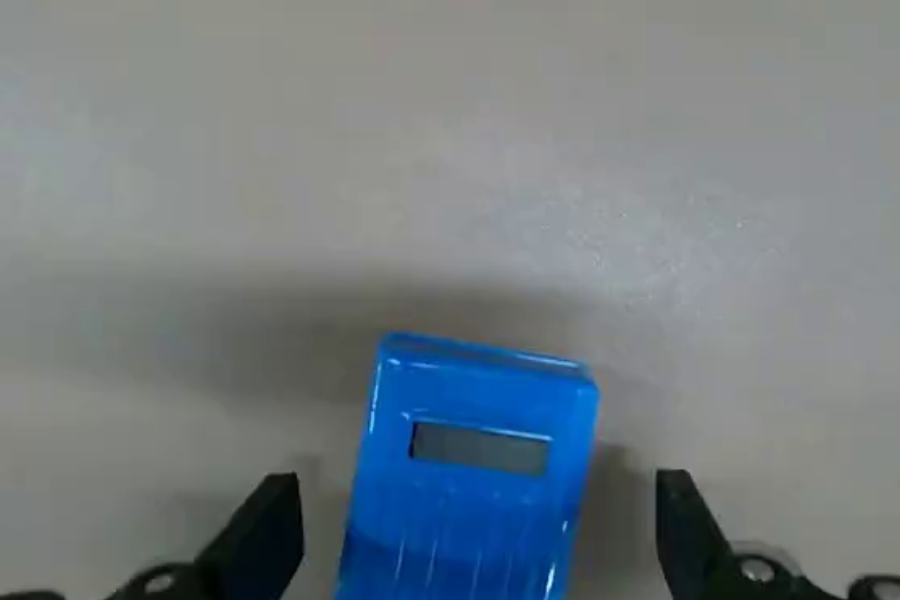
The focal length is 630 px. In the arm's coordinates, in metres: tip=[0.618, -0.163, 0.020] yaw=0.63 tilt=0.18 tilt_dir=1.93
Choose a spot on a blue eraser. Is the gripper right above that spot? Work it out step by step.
Blue eraser: pixel (468, 476)
Where the gripper would land: (484, 477)
Offset right in the image: about -0.004 m
Offset up in the image: about 0.005 m
Image right, in the arm's axes = (cos(yaw), sin(yaw)) = (cos(0.63), sin(0.63)) = (0.808, 0.589)
Image up, in the arm's axes = (-sin(yaw), cos(yaw)) = (-0.589, 0.808)
Move = offset right * image right + offset up * image up = -0.004 * (0.808, 0.589) + 0.005 * (-0.589, 0.808) = (-0.006, 0.002) m
Target = tip + move = (0.618, -0.163) + (-0.006, 0.002) = (0.612, -0.161) m
Length of the move = sqrt((-0.006)^2 + 0.002^2) = 0.006 m
Lined up (within 0.02 m)? 0.006 < 0.02, so yes
